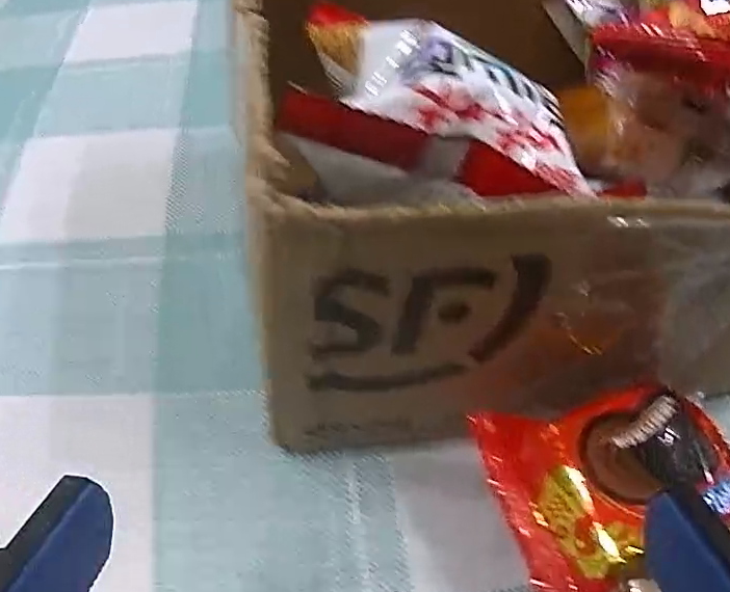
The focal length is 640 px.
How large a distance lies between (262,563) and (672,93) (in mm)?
215

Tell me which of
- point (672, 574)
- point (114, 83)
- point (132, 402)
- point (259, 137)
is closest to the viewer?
point (672, 574)

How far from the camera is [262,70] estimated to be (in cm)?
16.4

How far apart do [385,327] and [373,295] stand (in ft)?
0.049

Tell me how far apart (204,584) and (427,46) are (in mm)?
186

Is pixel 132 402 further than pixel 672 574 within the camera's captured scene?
Yes

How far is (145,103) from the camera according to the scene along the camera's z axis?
0.358 m

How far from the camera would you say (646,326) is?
0.187 metres

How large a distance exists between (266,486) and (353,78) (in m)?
0.142

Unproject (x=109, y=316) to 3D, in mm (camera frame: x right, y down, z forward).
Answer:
(-109, 8, 258)

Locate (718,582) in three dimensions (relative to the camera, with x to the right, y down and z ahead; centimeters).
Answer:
(5.2, 4.2, 7.7)

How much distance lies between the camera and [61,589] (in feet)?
0.278

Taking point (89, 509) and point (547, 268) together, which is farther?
point (547, 268)

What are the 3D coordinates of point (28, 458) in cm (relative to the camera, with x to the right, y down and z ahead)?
(-12.7, 6.1, 21.3)

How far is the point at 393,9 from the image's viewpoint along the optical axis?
27.7cm

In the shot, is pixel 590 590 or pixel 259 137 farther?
pixel 590 590

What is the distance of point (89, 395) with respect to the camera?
0.234 metres

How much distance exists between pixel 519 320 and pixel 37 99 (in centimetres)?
33.6

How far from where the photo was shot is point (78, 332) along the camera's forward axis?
0.825 feet

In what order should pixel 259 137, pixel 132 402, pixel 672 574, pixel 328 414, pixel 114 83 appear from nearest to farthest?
pixel 672 574
pixel 259 137
pixel 328 414
pixel 132 402
pixel 114 83

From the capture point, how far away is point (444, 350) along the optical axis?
0.590 feet

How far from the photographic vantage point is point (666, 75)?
0.191 metres

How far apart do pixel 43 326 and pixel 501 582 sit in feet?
0.691
